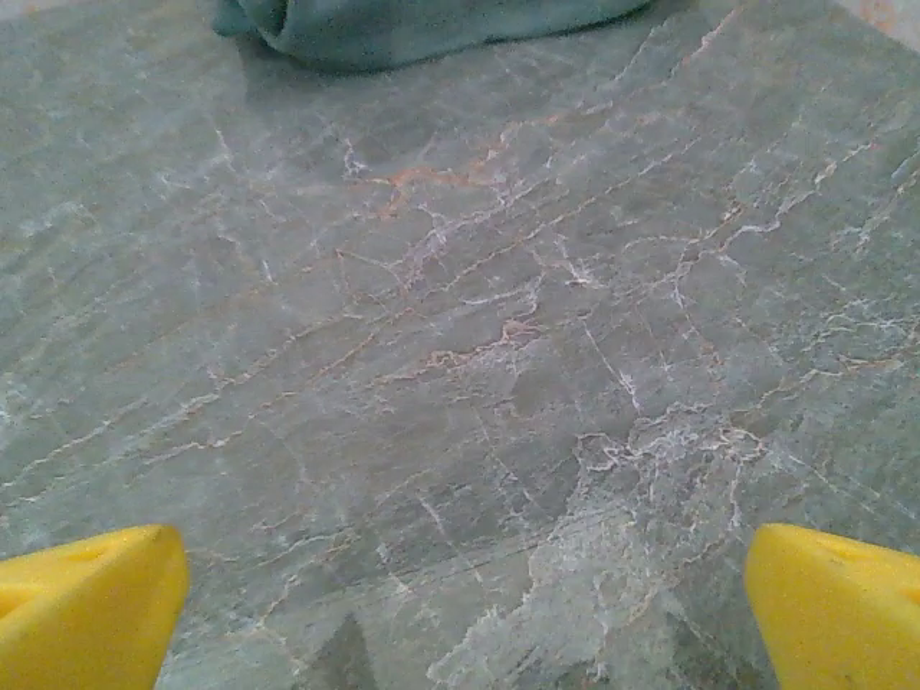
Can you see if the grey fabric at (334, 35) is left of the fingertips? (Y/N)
Y
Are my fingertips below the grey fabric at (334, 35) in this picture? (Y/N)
Y.
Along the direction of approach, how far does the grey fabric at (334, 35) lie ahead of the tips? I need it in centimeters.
I'd say 19.9 centimeters.
